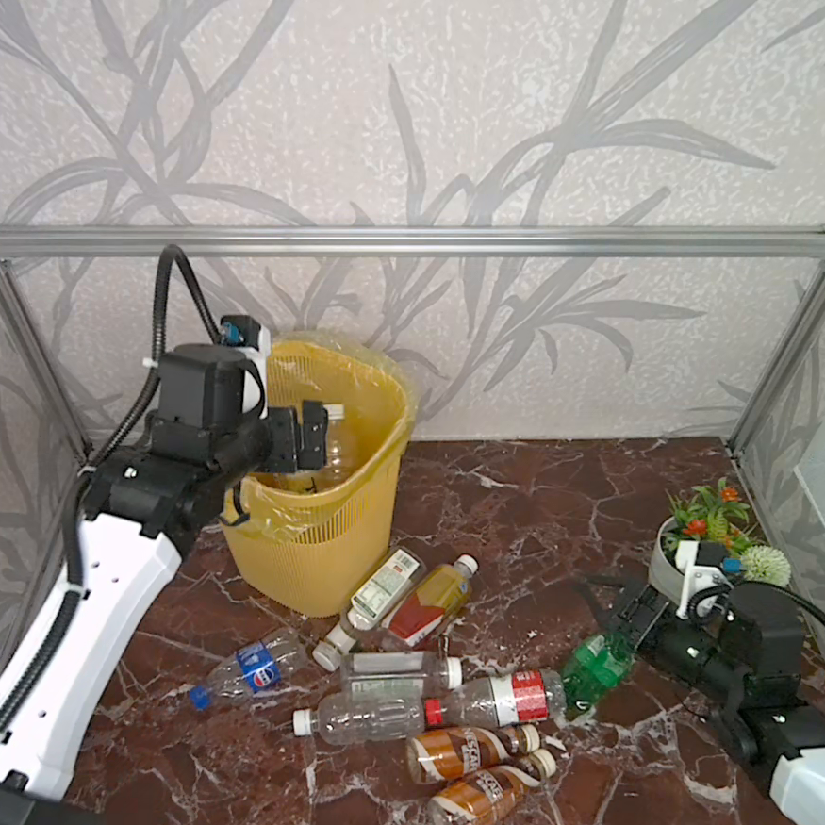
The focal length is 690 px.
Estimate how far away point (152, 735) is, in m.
0.902
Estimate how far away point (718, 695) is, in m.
0.670
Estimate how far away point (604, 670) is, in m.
0.929
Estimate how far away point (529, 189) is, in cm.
93.1
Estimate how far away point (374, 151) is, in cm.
88.7
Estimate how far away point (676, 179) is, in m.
0.920
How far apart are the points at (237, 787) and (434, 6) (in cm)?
94.0
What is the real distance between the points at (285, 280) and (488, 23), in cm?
42.0
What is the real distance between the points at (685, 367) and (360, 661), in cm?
73.2
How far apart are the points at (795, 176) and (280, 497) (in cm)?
79.4
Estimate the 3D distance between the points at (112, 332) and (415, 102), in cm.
57.1
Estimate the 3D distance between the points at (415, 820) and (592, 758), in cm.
23.9
